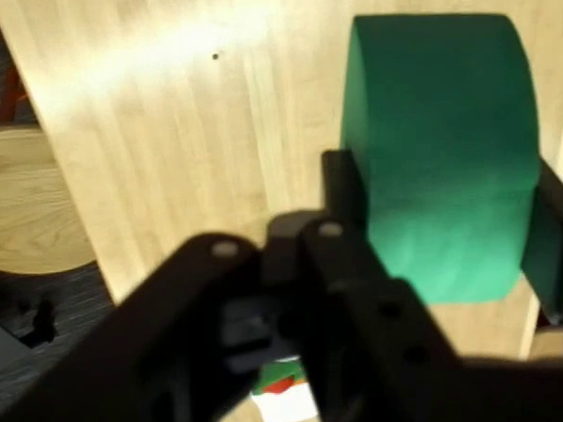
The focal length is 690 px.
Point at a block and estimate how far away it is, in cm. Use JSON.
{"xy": [447, 130], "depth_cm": 14.4}
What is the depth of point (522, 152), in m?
0.146
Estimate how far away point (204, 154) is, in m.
0.753
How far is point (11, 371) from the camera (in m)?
2.327
